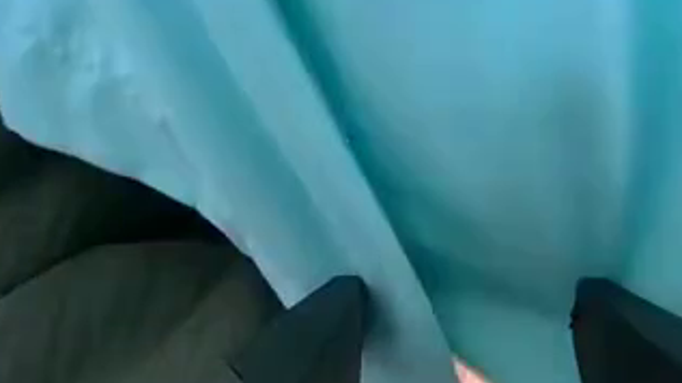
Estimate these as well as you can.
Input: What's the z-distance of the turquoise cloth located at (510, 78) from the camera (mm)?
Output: Roughly 102 mm from the viewpoint.
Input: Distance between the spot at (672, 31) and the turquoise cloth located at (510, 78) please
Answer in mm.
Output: Roughly 24 mm.
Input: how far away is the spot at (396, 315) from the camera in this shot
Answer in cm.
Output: Around 11.3 cm.
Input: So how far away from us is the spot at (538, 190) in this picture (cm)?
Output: The spot at (538, 190) sits about 10.7 cm away.
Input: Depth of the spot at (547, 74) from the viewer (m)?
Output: The depth is 0.100 m.
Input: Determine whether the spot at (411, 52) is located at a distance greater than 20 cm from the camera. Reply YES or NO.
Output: NO.
